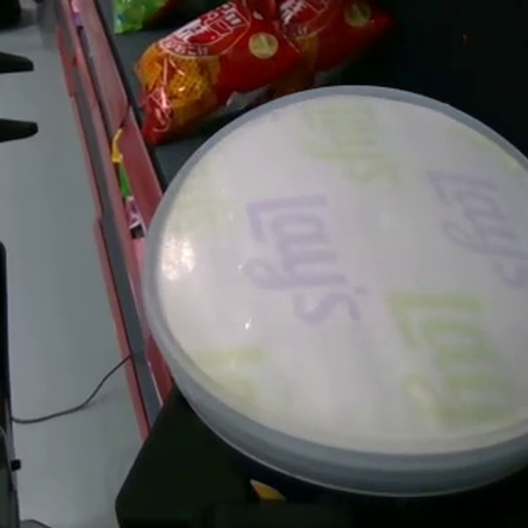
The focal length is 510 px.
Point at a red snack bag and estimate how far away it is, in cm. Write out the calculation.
Pixel: (210, 69)
Endpoints: (140, 103), (281, 32)
Span in the image = √((281 - 140)² + (103 - 32)²) = 158 px
Real span ≈ 16.8 cm
Depth = focal length × real span / span in the image = 510 × 16.8 / 158 = 54.2 cm
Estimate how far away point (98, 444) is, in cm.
117.0
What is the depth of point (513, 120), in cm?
45.5
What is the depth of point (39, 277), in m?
1.48
